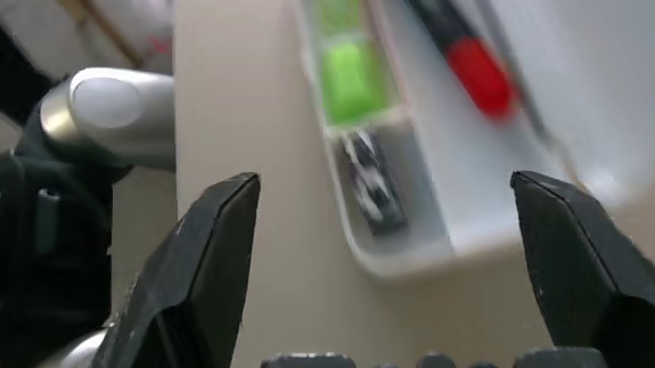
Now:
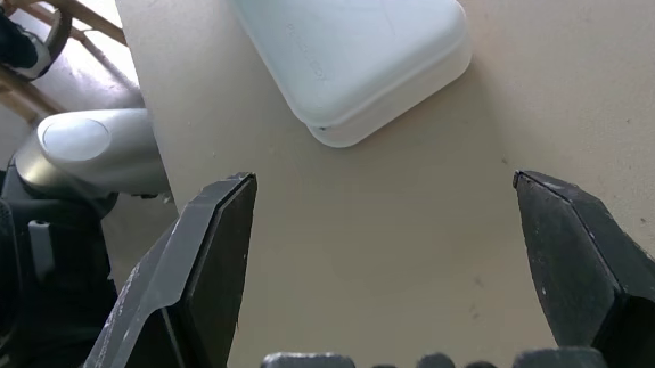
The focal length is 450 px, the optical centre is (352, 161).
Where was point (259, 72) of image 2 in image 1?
[315, 152]
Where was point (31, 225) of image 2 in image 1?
[41, 194]
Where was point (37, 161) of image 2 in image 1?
[62, 115]
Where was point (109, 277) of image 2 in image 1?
[108, 252]
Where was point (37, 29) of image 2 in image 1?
out of view
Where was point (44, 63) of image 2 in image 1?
out of view
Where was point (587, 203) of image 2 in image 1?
on the gripper
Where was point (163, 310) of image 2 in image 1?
on the gripper
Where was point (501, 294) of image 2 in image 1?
out of view
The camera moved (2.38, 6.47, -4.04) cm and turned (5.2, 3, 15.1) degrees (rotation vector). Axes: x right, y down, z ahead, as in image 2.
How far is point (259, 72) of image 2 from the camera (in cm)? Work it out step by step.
In image 1: (315, 152)
Lens distortion: small
With the camera's turn undone = (315, 152) rotated by (-5.2, -3, -15.1) degrees = (296, 206)
Disparity in y = 206 - 72 = 134 px
Pixels from centre = 206 - 161 = 45 px
Depth = (focal length · move down - pixels from centre · move ahead) / disparity = (450 · 6.47 - 45 · (-4.04)) / 134 = (2911.5 - (-181.8)) / 134 = 3093.3 / 134 = 23.1 cm
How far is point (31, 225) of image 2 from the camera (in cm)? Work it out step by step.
In image 1: (41, 194)
Lens distortion: small
With the camera's turn undone = (41, 194) rotated by (-5.2, -3, -15.1) degrees = (25, 325)
Disparity in y = 325 - 225 = 100 px
Pixels from centre = 325 - 161 = 164 px
Depth = (focal length · move down - pixels from centre · move ahead) / disparity = (450 · 6.47 - 164 · (-4.04)) / 100 = (2911.5 - (-662.56)) / 100 = 3574.06 / 100 = 35.7 cm
